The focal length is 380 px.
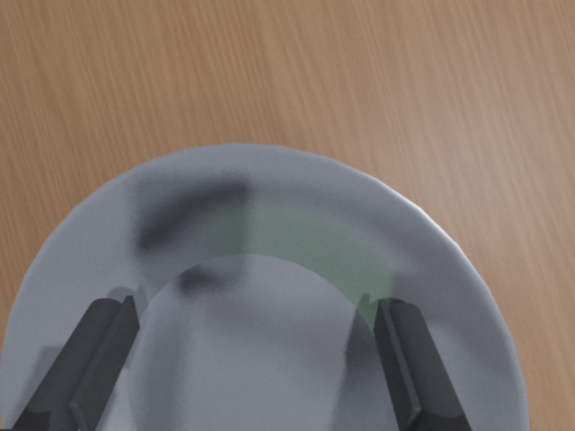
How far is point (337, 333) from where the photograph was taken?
148 mm

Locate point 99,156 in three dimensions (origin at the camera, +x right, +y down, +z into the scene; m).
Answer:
(-0.082, -0.026, 0.166)

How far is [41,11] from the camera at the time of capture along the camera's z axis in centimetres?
16.8

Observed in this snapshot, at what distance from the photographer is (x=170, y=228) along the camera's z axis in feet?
0.49

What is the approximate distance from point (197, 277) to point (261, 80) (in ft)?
0.28

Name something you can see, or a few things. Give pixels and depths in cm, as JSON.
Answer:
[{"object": "plate", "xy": [258, 297], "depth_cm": 15.2}]

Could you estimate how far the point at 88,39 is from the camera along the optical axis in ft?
0.54

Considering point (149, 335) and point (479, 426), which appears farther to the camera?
point (149, 335)

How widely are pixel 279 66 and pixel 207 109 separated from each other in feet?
0.11

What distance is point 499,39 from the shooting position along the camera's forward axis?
0.14 meters

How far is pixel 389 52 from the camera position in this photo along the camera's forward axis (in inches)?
5.73

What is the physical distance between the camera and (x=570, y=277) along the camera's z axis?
0.454 feet

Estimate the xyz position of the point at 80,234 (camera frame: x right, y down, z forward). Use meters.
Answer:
(-0.078, 0.007, 0.144)

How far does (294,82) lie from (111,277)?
107mm

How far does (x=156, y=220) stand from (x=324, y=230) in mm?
65

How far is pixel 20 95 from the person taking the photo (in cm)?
17.1

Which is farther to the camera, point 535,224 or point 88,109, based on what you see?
point 88,109
